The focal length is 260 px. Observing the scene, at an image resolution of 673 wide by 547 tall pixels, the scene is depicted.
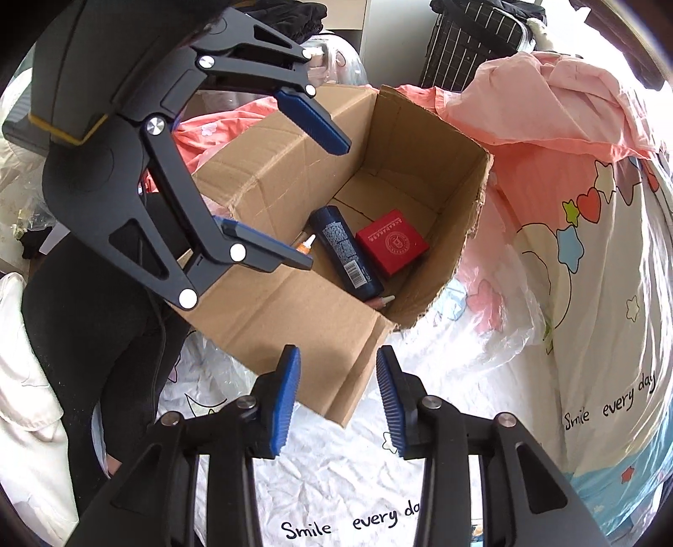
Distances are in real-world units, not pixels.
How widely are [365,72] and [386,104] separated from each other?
35.3 centimetres

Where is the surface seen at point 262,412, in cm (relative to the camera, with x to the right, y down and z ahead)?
(-2.4, 4.1, 7.4)

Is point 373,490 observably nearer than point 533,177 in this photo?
Yes

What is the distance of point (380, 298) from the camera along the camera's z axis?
310 mm

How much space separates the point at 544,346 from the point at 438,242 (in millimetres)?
280

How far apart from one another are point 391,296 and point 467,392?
174 millimetres

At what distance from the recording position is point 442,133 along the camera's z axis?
0.25m

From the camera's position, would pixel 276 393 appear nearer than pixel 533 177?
Yes

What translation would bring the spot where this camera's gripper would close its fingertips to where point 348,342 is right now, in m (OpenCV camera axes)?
(0.005, -0.005, 0.015)

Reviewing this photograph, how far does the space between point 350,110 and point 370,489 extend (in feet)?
1.50

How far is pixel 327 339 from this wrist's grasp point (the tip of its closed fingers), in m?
0.02

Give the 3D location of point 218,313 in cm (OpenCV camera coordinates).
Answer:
(-6.7, 1.4, 13.5)

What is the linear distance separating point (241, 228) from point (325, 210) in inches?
9.46

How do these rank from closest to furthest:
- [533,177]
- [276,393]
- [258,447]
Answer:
1. [258,447]
2. [276,393]
3. [533,177]

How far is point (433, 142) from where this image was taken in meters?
0.27

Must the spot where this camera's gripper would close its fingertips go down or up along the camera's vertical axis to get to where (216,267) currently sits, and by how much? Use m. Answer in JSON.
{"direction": "up", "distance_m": 0.045}

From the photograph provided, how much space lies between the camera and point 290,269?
6.50 inches

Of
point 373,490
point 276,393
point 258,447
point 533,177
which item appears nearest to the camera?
point 258,447

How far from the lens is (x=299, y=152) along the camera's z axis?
21.9 centimetres

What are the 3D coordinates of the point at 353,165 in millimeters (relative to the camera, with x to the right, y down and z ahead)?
(24, -180, 351)

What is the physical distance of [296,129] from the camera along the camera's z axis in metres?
0.21

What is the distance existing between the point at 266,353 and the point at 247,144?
200 millimetres

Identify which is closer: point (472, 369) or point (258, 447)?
point (258, 447)

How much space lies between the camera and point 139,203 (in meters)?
0.07

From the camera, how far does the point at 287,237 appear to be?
31.9cm

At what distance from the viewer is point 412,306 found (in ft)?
0.71

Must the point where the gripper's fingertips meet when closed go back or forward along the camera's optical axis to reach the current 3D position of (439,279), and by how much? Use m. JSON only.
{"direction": "forward", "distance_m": 0.063}
